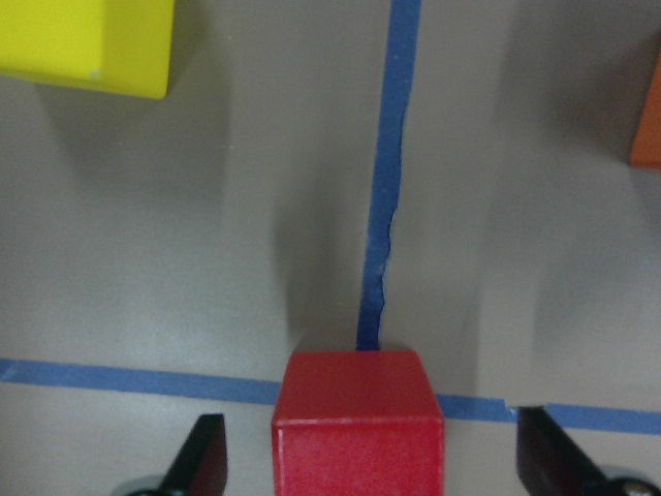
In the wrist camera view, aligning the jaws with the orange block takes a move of 3.6 inches right and 3.5 inches up.
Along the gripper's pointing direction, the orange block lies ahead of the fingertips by 0.2 inches.
